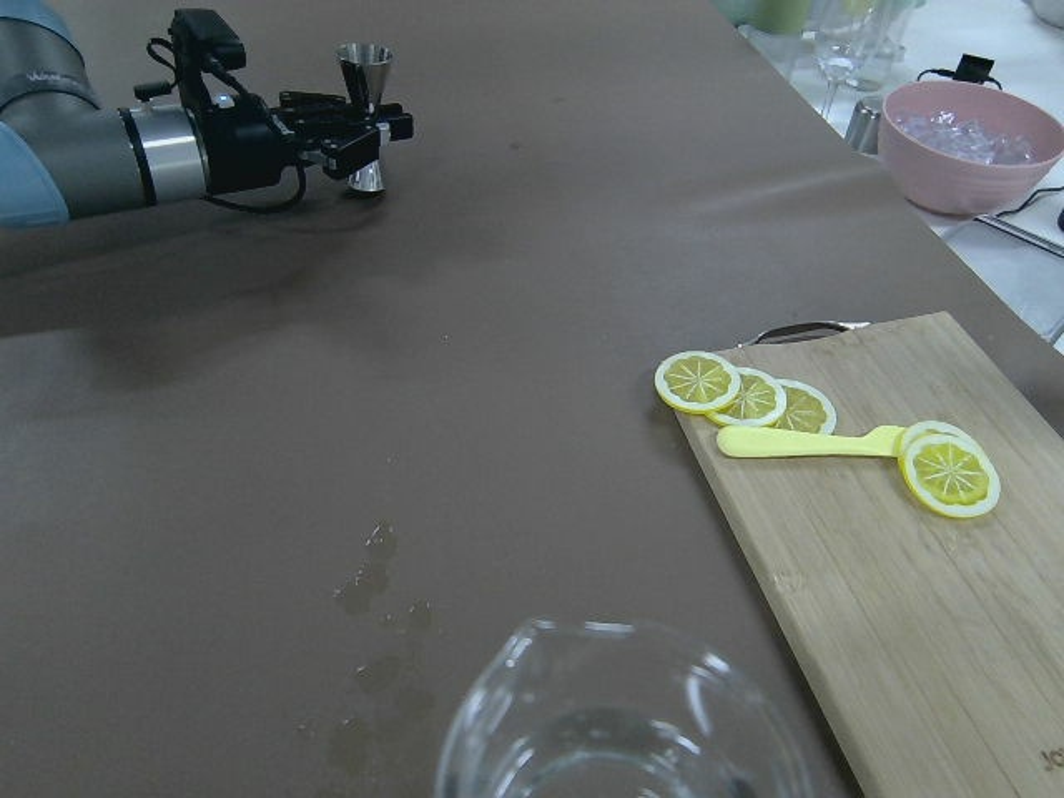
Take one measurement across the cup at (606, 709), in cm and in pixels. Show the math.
Actual span ≈ 16.4 cm
Edge pixels: (459, 709), (772, 709)
Apparent span = 772 − 459 = 313 px
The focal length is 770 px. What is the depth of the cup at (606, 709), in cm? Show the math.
Depth = focal length × actual span / apparent span = 770 × 16.4 / 313 = 40.3 cm
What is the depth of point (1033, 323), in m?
0.72
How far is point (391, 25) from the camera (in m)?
0.99
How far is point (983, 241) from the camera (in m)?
0.80
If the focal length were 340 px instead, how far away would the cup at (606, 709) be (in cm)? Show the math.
Depth = focal length × actual span / apparent span = 340 × 16.4 / 313 = 17.8 cm
